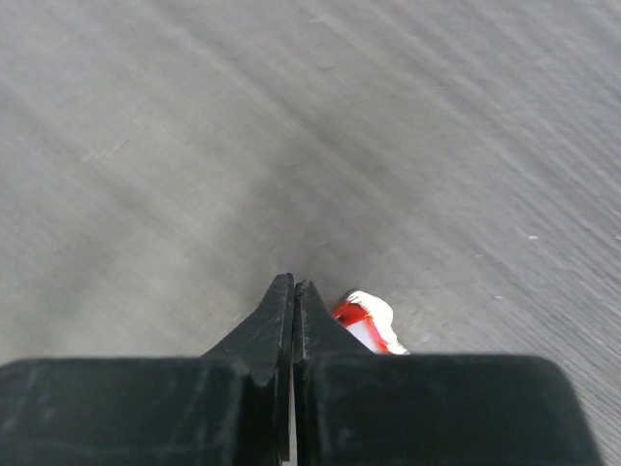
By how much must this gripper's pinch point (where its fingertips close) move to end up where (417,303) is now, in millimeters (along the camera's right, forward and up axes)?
(46, 9, -7)

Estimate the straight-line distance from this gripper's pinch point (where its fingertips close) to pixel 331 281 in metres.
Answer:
0.016

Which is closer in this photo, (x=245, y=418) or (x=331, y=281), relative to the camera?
(x=245, y=418)

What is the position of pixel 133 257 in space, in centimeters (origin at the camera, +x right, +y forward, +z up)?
(-6.6, 15.4, -0.9)

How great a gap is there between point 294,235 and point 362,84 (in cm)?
5.9

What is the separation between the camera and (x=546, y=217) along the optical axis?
15.7 cm

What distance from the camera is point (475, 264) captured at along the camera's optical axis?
0.517 ft

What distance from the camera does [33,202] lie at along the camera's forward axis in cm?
15.1

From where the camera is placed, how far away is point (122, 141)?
0.492ft

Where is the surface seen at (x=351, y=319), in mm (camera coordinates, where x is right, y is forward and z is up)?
(15, 156, -32)

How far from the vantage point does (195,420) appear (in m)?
0.031

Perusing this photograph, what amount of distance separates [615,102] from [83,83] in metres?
0.192

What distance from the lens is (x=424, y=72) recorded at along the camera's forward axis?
15.1 cm

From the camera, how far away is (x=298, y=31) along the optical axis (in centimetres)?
14.9

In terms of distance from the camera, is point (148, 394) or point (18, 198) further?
point (18, 198)

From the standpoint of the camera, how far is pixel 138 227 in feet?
0.501

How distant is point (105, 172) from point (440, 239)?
0.410ft

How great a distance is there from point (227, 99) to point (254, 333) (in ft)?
0.301

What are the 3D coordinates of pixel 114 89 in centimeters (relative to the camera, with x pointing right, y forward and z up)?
(-7.0, 14.8, 5.1)

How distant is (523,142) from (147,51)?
0.139m

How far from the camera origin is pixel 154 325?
0.513 feet

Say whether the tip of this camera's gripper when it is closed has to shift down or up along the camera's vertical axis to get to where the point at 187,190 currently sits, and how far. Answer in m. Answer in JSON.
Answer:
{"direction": "up", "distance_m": 0.035}

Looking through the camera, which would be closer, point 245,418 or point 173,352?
point 245,418

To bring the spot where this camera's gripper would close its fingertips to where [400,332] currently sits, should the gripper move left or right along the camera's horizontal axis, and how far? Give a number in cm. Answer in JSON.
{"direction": "right", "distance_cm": 4.0}

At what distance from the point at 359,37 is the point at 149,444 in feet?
0.490
